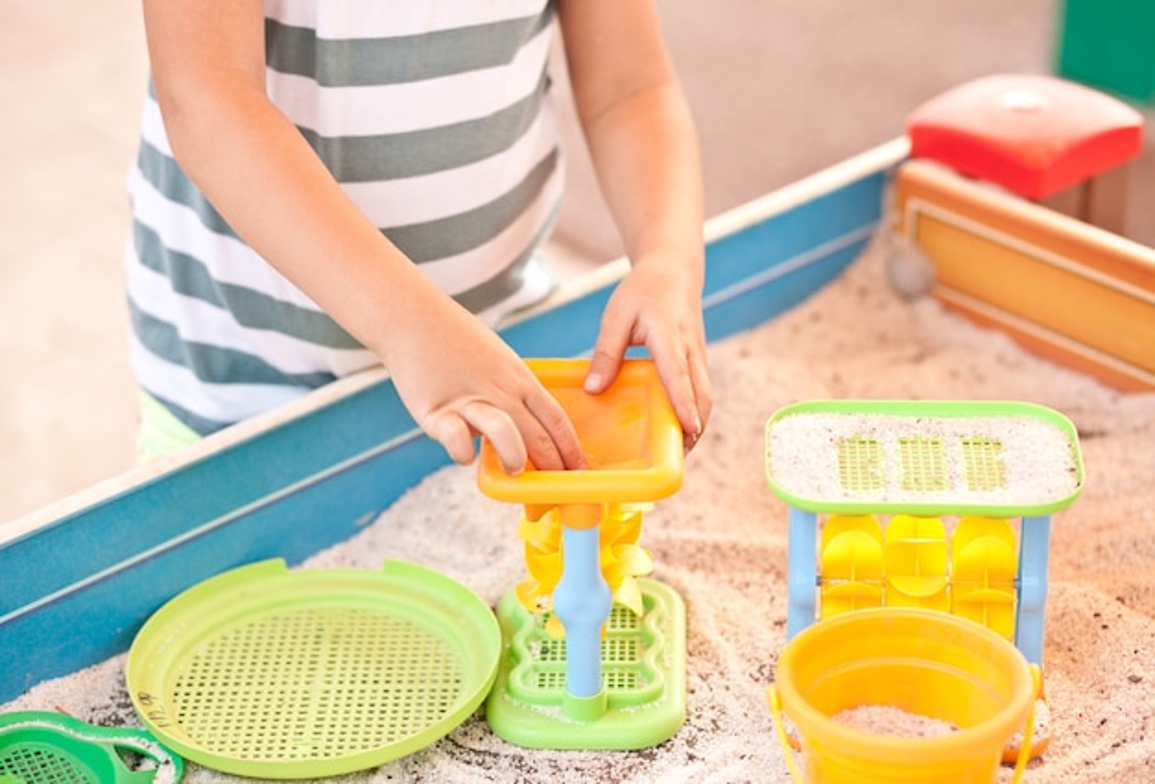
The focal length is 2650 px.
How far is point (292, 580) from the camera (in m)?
1.59
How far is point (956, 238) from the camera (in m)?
1.91
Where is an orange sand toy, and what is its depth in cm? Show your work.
Position in the image: (593, 574)
Endpoints: (582, 748), (585, 360)
Size in pixels = √((585 − 582)² + (748 − 360)²) = 388 px
True size ≈ 21.4 cm
Depth = focal length × true size / size in pixels = 2650 × 21.4 / 388 = 146.2 cm
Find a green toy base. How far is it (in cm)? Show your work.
Position in the image: (622, 677)
Endpoints: (486, 703), (685, 659)
Size in pixels = √((685 − 486)² + (703 − 659)²) = 204 px
True size ≈ 11.5 cm
Depth = focal length × true size / size in pixels = 2650 × 11.5 / 204 = 149.4 cm
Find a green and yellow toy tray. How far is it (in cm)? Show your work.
Position in the image: (921, 456)
Endpoints: (766, 452), (1080, 460)
Size in pixels = √((1080 − 766)² + (460 − 452)²) = 314 px
True size ≈ 17.2 cm
Depth = focal length × true size / size in pixels = 2650 × 17.2 / 314 = 145.2 cm
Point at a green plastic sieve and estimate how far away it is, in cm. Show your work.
Position in the image: (310, 668)
Endpoints: (130, 683), (499, 650)
Size in pixels = √((499 − 130)² + (683 − 650)²) = 370 px
True size ≈ 21.4 cm
Depth = focal length × true size / size in pixels = 2650 × 21.4 / 370 = 153.3 cm
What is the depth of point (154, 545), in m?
1.58
